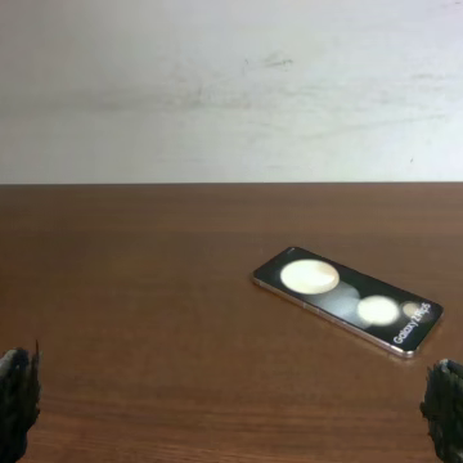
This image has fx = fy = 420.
Input: Please report the left/right offset of the phone at (374, 309) from the gripper.
Output: right 0.118m
Input: 0.49m forward along the gripper axis — would that still leave it short of the phone at (374, 309)? Write 1 for yes and 0 for no.
Output: 0
